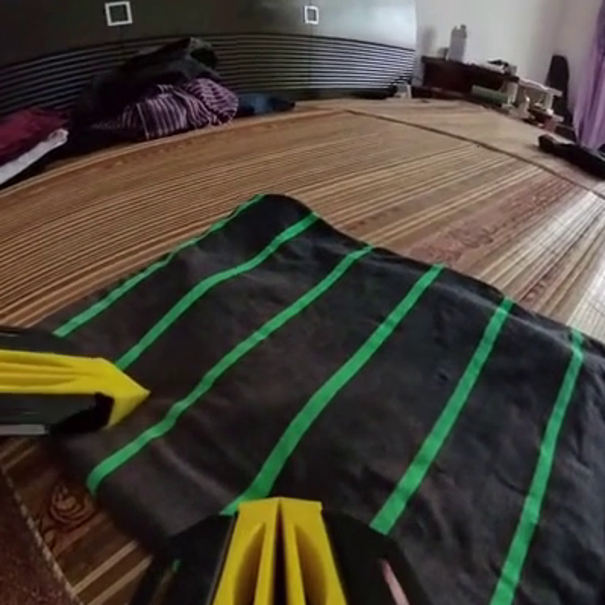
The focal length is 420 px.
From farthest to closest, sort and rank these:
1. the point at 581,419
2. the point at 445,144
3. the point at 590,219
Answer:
the point at 445,144 > the point at 590,219 > the point at 581,419

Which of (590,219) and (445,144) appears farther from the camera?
(445,144)

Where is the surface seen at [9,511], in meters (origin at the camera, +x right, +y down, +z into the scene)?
(-0.163, 0.102, 0.180)

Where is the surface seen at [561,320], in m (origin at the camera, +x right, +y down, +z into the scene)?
(0.237, 0.002, 0.362)

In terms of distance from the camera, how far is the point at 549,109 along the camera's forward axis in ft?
8.355

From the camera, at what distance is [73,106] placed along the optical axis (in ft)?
3.232

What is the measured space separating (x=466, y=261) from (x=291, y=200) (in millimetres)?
186

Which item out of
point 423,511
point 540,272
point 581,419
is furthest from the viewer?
point 540,272

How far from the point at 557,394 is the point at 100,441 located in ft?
0.949

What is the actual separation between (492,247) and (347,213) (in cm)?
16.8

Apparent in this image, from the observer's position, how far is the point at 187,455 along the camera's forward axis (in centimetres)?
20.9

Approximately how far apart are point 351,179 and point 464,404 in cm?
45.4

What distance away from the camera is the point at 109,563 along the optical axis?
0.162 metres

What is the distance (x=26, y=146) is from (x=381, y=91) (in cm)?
170.5

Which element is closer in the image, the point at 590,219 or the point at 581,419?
the point at 581,419

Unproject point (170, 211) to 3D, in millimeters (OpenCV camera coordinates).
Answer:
(-153, -114, 507)

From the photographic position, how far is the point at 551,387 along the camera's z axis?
10.31 inches

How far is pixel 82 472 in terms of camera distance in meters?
0.198

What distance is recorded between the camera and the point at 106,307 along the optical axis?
328 millimetres

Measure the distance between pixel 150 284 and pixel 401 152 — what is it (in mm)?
602

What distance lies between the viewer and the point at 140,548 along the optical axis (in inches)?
6.70

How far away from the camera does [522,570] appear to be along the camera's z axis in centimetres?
15.4

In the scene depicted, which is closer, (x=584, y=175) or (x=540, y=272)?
(x=540, y=272)
